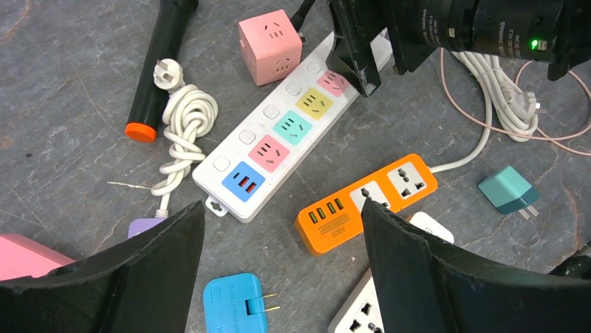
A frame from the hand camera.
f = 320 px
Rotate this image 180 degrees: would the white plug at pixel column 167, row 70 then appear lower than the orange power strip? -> Yes.
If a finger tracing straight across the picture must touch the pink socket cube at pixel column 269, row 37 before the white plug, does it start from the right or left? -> Right.
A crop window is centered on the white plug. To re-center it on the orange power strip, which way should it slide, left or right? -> Right.
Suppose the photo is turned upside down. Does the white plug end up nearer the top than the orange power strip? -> No.
